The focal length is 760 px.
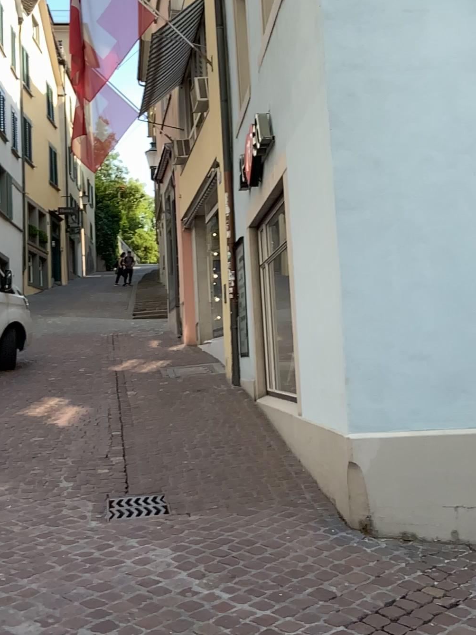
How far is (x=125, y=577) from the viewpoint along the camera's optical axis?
354 centimetres

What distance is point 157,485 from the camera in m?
5.03

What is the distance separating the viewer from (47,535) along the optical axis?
4160 millimetres

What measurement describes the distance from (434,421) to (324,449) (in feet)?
2.77

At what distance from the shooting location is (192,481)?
5071 millimetres

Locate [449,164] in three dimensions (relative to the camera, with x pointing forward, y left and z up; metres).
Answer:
(4.21, -1.20, 0.87)

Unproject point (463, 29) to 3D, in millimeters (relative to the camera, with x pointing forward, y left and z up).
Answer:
(4238, -1302, 1664)

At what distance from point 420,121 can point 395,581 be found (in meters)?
2.45

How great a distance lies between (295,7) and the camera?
14.9 ft

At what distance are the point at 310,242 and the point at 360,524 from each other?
1.71m

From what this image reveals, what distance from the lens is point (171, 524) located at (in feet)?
14.0

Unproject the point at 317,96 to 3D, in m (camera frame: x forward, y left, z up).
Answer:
(4.38, -0.47, 1.30)

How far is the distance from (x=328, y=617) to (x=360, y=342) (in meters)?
1.58

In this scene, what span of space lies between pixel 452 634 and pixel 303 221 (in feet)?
8.78

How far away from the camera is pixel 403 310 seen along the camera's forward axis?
13.8 feet

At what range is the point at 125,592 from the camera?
3382mm

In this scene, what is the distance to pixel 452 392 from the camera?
13.6 ft
